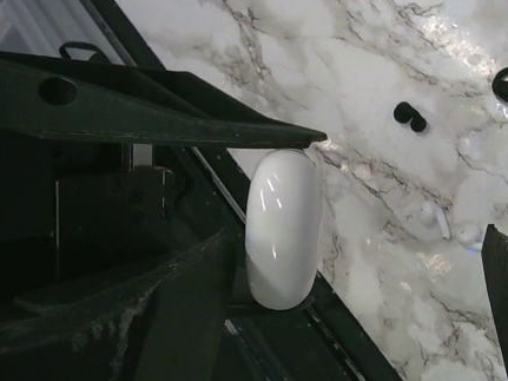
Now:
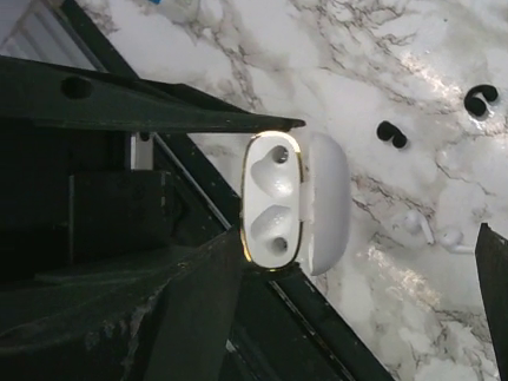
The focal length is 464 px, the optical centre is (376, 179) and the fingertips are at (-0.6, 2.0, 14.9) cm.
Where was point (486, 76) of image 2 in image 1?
out of view
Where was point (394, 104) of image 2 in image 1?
[414, 82]
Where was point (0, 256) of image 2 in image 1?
out of view
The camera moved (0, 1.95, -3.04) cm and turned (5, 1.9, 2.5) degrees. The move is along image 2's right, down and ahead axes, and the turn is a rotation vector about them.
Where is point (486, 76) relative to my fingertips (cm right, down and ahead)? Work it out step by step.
Same point in image 1: out of view, so can't triangulate
Depth ≈ 37.0 cm
Right of the camera = (x - centre x) * depth / focal length = (486 - 376) * 37.0 / 464 = 8.8 cm
Down from the camera = (y - centre y) * depth / focal length = (76 - 179) * 37.0 / 464 = -8.2 cm
From the fingertips = (right, down, depth) - fingertips = (8.8, -8.2, 37.0) - (-0.6, 2.0, 14.9) = (9.4, -10.2, 22.1) cm
If I closed now, would that point be between the fingertips? no
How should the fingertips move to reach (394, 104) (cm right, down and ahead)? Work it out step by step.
Same point in image 1: (414, 82)
Lens distortion: small
Corrected for the turn = (414, 82) rotated by (-5, -1.9, -2.5) degrees = (395, 123)
Disparity in y = 123 - 104 = 19 px
Pixels from centre = 123 - 179 = -56 px
Depth = (focal length * move down - pixels from centre * move ahead) / disparity = (464 * 1.95 - (-56) * (-3.04)) / 19 = (904.8 - 170.24) / 19 = 734.56 / 19 = 38.7 cm
Right of the camera = (x - centre x) * depth / focal length = (394 - 376) * 38.7 / 464 = 1.5 cm
Down from the camera = (y - centre y) * depth / focal length = (104 - 179) * 38.7 / 464 = -6.3 cm
From the fingertips = (right, down, depth) - fingertips = (1.5, -6.3, 38.7) - (-0.6, 2.0, 14.9) = (2.1, -8.3, 23.8) cm
If I closed now, would that point be between the fingertips? no
